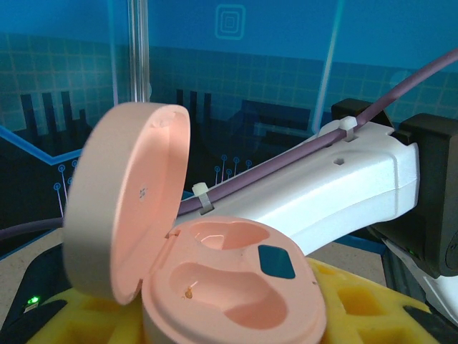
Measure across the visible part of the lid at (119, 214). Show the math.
True size ≈ 3.9 cm
Edges: (99, 297), (147, 103)
Size in pixels = √((147 - 99)² + (297 - 103)²) = 200 px
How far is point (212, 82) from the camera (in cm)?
72.5
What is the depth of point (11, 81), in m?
0.507
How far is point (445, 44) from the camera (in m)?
0.531
